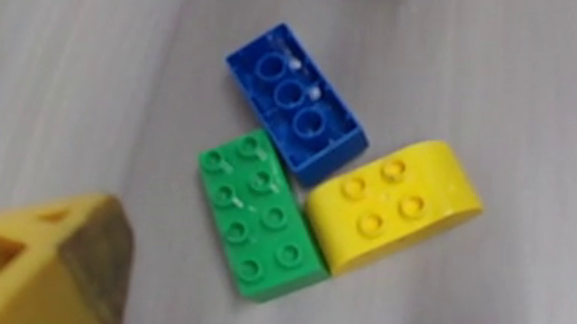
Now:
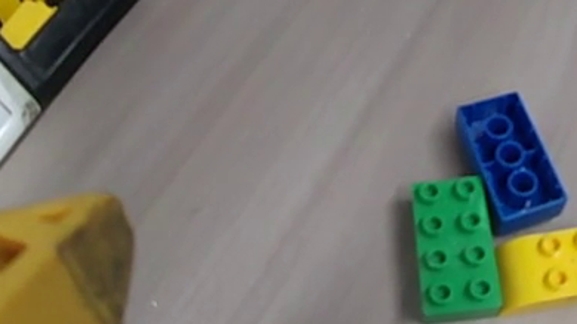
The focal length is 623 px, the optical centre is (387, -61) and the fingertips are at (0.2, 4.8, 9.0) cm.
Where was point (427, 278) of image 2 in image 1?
[232, 255]
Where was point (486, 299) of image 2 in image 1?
[298, 265]
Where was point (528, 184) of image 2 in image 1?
[316, 122]
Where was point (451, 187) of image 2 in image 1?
[234, 148]
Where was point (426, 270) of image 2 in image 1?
[230, 246]
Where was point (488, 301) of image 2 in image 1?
[302, 266]
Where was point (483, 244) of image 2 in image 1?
[280, 204]
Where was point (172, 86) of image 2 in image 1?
out of view
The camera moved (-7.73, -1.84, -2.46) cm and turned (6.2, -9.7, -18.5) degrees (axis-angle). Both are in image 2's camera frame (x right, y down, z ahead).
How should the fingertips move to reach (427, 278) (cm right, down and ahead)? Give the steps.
Match in image 1: (232, 255)
Lens distortion: too large to triangulate
Depth by eye ≈ 22.3 cm
Right of the camera ≈ 1.6 cm
Down from the camera ≈ 13.8 cm
From the fingertips = (right, down, depth) - fingertips = (1.6, 13.8, 22.3) - (0.2, 4.8, 9.0) = (1.4, 9.0, 13.3) cm
Would the fingertips close on that exact spot? no
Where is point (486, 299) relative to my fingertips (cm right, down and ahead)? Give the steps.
Match in image 1: (298, 265)
Lens distortion: too large to triangulate
Depth by eye ≈ 21.2 cm
Right of the camera ≈ 3.9 cm
Down from the camera ≈ 14.3 cm
From the fingertips = (right, down, depth) - fingertips = (3.9, 14.3, 21.2) - (0.2, 4.8, 9.0) = (3.7, 9.5, 12.2) cm
Would the fingertips close on that exact spot? no
